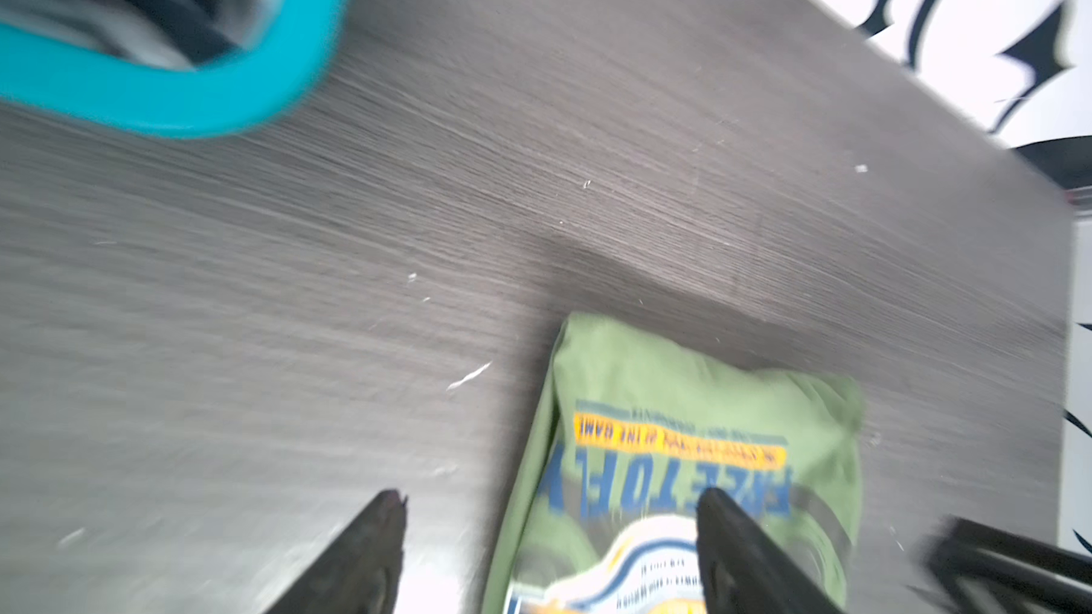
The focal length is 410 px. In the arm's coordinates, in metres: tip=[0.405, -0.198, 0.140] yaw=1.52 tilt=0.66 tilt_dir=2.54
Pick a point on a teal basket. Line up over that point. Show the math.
Teal basket: pixel (95, 89)
Spot straight below the gripper: (446, 414)
Error right in the image ≈ -0.093 m
Error up in the image ≈ 0.088 m
Image right, in the arm's axes = (cos(yaw), sin(yaw)) = (cos(1.52), sin(1.52)) = (0.051, 0.999)
Image up, in the arm's axes = (-sin(yaw), cos(yaw)) = (-0.999, 0.051)
Move = error right · image right + error up · image up = -0.093 · (0.051, 0.999) + 0.088 · (-0.999, 0.051) = (-0.093, -0.088) m
New position = tip + move = (0.405, -0.198) + (-0.093, -0.088) = (0.312, -0.286) m
Distance to move = √((-0.093)² + (-0.088)²) = 0.128 m
Lined up before moving (within 0.02 m)? 0.128 ≥ 0.02, so no
